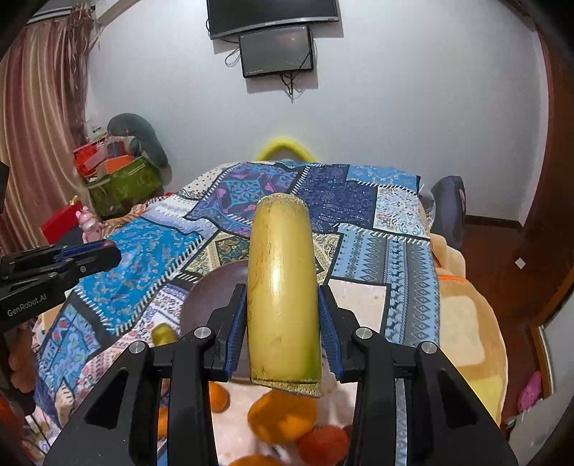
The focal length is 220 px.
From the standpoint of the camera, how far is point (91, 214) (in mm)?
722

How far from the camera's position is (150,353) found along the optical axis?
0.06 meters

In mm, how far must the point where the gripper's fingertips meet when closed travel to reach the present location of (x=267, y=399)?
110

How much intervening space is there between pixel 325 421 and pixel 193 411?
0.20 metres

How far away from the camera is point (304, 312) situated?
0.09 metres

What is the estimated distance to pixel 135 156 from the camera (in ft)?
4.19

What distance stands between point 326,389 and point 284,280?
0.18 metres

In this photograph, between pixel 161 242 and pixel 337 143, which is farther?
pixel 337 143

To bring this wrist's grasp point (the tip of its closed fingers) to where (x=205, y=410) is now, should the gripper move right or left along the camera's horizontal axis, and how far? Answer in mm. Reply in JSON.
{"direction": "left", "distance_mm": 21}

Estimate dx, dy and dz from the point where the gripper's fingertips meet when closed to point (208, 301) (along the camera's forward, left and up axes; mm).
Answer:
(167, 104, -55)

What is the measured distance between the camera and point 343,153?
122.3 centimetres

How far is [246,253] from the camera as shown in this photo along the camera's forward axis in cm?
39.7

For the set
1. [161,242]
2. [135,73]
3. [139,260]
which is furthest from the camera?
[135,73]

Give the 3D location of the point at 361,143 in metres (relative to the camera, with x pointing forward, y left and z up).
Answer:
(1.160, -0.472, 0.549)

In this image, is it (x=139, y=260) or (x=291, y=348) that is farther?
(x=139, y=260)

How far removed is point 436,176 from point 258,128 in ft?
3.88

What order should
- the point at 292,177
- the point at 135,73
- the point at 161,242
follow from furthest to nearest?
the point at 135,73, the point at 292,177, the point at 161,242

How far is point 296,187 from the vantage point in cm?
55.3

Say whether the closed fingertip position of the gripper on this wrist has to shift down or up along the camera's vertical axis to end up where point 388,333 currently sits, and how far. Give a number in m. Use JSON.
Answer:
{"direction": "down", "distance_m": 0.084}

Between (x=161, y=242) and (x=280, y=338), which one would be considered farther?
(x=161, y=242)

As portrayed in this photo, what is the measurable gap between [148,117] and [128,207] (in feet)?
2.52

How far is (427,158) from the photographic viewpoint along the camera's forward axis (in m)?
1.10

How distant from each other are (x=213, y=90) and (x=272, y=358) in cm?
146.0

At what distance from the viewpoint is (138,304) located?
304 millimetres

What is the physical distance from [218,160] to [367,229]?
4.134ft

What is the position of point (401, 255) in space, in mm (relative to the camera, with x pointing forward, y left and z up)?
(349, -213, -31)

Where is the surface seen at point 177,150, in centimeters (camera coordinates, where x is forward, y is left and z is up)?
(139.5, 74.4, 62.7)
